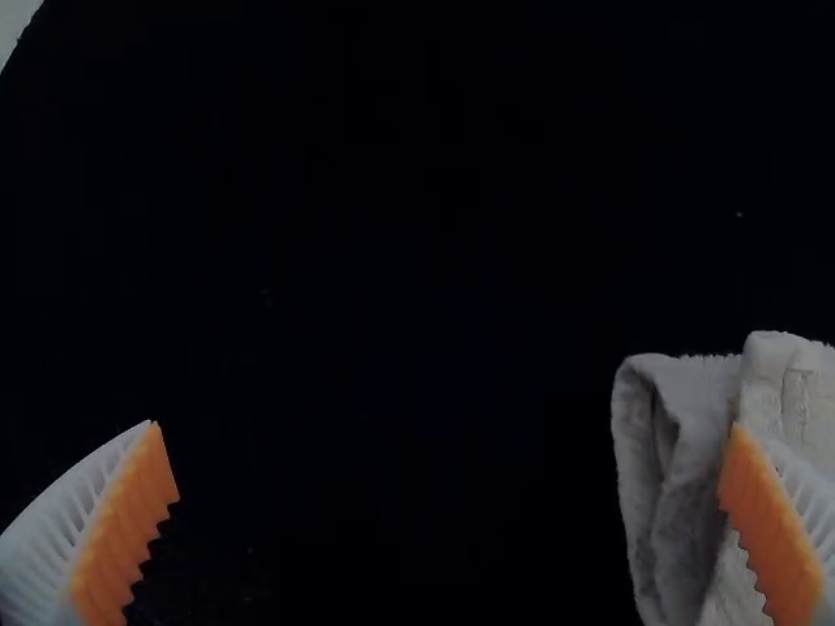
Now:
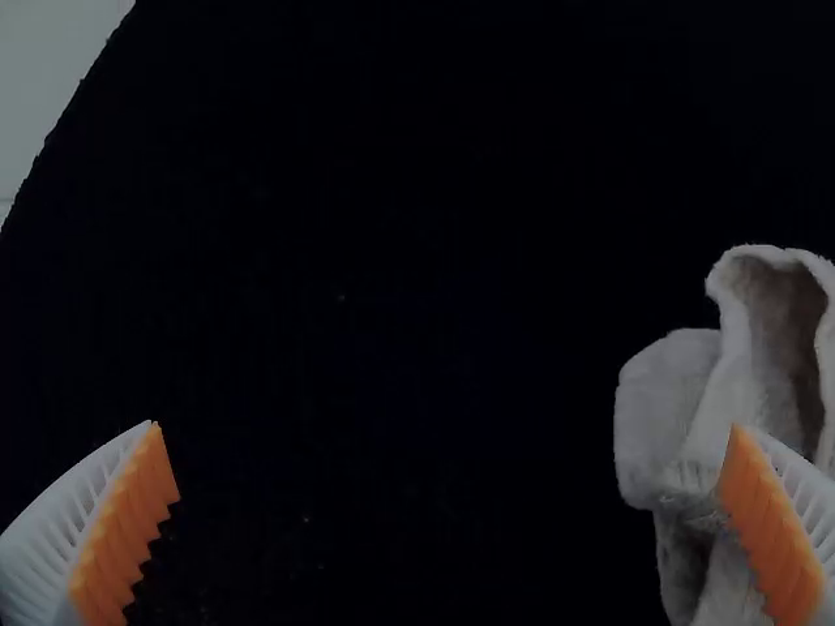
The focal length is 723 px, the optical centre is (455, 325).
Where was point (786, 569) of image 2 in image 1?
on the gripper
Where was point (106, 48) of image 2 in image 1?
[17, 50]
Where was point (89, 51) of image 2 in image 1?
out of view
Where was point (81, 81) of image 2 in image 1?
out of view
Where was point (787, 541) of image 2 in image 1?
on the gripper
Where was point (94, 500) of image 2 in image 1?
on the gripper
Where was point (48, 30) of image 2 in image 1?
out of view
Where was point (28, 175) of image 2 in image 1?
out of view
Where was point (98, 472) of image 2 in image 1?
on the gripper
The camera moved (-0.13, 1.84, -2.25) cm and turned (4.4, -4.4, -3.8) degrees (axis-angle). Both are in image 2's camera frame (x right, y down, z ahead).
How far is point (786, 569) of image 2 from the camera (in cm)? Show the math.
In image 1: it moves with the camera, so can't triangulate
Depth ≈ 8.3 cm
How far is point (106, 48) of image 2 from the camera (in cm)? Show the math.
In image 1: (17, 50)
Lens distortion: too large to triangulate
Depth ≈ 30.6 cm
